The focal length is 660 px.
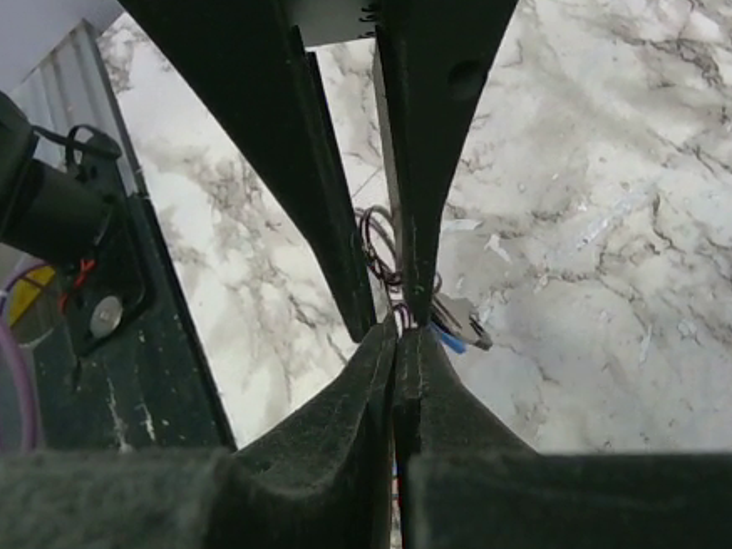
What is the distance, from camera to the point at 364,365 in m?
0.115

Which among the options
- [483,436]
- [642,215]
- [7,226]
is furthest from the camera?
[7,226]

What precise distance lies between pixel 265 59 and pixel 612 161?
235 mm

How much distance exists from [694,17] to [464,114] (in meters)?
0.246

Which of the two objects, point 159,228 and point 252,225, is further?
point 159,228

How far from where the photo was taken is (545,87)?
1.106 feet

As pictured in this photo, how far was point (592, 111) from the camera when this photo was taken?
0.316 meters

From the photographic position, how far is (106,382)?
442mm

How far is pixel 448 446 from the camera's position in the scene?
81 millimetres

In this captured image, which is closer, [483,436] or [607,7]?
[483,436]

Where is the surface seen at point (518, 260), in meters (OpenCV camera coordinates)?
(0.073, -0.007, 0.309)

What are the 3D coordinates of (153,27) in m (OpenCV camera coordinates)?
(-0.030, -0.035, 0.095)

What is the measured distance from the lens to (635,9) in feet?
1.061

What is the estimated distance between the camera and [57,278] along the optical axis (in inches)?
20.23

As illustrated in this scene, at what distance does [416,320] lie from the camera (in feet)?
0.555

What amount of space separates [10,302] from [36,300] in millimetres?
34

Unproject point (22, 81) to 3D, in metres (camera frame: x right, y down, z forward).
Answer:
(-0.354, -0.201, 0.710)

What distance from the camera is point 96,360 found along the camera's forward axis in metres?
0.456

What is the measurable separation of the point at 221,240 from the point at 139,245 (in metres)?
0.083

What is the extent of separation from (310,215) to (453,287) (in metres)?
0.193

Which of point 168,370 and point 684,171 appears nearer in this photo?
point 684,171

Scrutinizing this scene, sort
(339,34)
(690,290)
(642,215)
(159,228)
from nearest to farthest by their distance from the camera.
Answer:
(339,34) < (690,290) < (642,215) < (159,228)

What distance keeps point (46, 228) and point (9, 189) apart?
0.043 m
